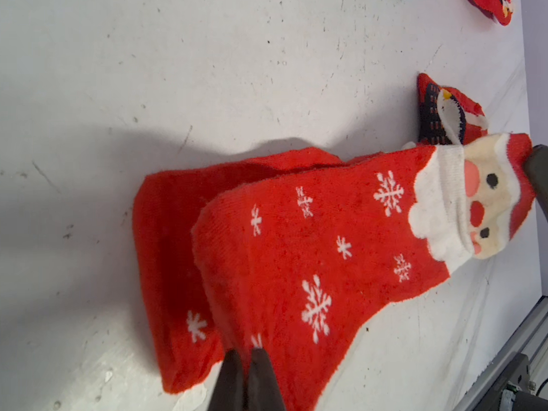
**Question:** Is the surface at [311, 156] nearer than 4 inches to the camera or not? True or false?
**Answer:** false

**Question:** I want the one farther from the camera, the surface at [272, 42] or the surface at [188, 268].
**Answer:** the surface at [272, 42]

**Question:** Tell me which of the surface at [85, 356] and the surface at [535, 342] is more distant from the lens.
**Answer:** the surface at [535, 342]

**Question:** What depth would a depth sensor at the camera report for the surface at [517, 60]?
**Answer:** ~20.5 inches

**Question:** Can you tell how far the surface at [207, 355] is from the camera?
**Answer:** ~5.6 inches

